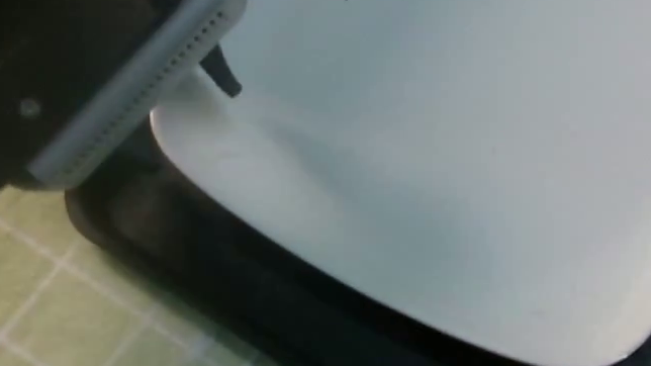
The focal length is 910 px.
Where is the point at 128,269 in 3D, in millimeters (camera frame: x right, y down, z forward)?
(-87, 38, 410)

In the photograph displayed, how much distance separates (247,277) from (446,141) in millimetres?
109

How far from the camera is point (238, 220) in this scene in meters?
0.410

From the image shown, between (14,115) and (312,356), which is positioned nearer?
(14,115)

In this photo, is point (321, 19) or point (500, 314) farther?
point (321, 19)

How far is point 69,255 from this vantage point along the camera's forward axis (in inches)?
16.34

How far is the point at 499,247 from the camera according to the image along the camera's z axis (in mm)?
392

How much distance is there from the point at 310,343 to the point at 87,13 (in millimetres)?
181

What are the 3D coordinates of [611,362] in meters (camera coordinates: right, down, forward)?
(0.110, 0.069, 0.345)

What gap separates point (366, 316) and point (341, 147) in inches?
3.18

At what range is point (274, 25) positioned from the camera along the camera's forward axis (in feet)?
1.458

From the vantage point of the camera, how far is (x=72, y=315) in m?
0.404

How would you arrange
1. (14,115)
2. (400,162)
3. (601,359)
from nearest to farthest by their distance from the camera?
(14,115) → (601,359) → (400,162)

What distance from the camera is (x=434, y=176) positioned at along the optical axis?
16.10 inches

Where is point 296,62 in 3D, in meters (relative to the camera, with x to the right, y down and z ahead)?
(-0.013, -0.057, 0.437)

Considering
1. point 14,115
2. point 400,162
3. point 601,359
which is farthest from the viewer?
point 400,162

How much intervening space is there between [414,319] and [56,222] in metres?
0.169

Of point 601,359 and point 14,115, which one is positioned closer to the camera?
point 14,115

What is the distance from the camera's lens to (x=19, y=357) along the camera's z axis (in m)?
0.399

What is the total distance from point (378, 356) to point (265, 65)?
0.149 m

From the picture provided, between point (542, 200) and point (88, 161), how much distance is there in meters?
0.212

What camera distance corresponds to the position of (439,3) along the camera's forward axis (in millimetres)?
444

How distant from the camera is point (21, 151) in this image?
256mm
